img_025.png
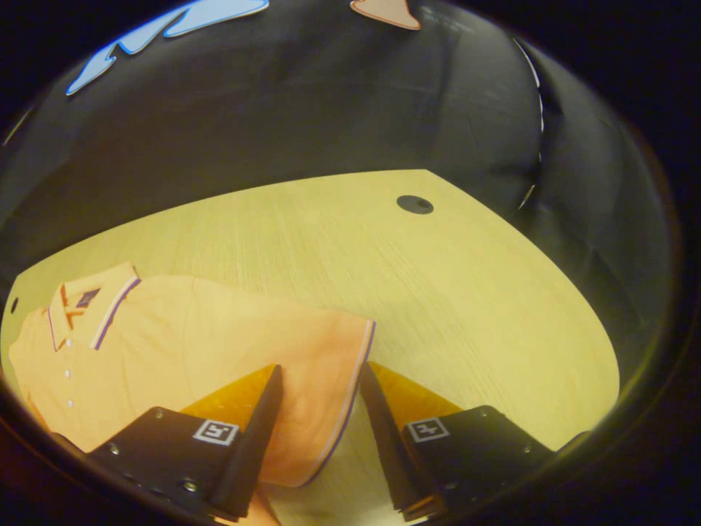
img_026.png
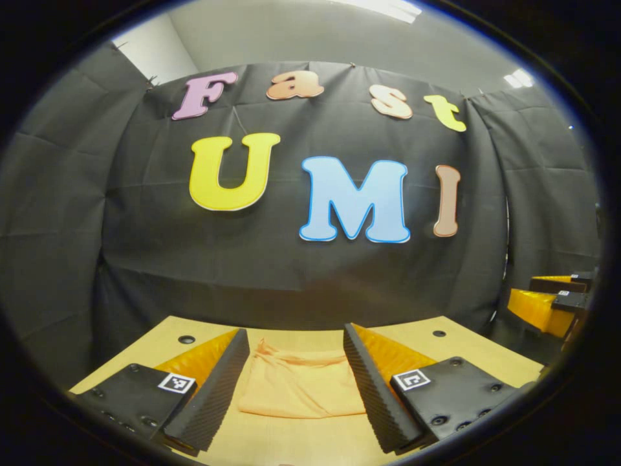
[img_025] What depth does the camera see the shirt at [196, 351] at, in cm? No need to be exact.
~13 cm

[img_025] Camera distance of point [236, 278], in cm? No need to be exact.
~19 cm

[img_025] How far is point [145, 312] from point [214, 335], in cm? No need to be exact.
~8 cm

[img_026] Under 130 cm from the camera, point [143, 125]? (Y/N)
Y

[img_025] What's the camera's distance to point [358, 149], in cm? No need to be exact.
~36 cm

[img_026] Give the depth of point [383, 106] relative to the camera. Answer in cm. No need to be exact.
~78 cm

